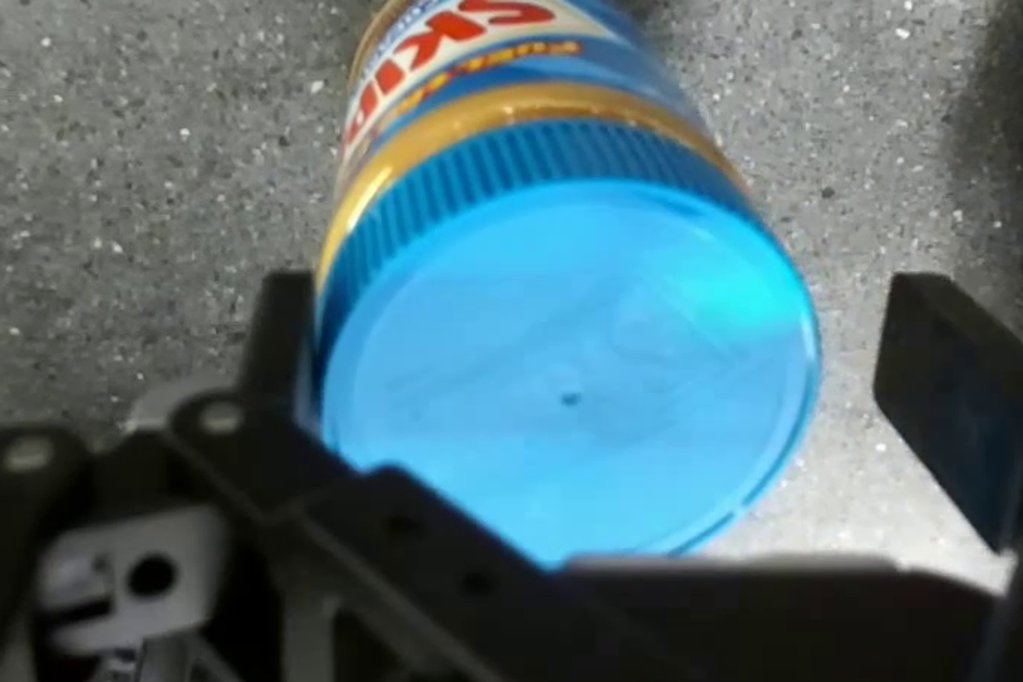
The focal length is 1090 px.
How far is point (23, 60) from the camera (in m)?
0.270
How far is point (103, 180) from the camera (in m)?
0.282
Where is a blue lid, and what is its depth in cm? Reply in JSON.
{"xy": [569, 326], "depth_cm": 14.6}
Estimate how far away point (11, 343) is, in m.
0.302
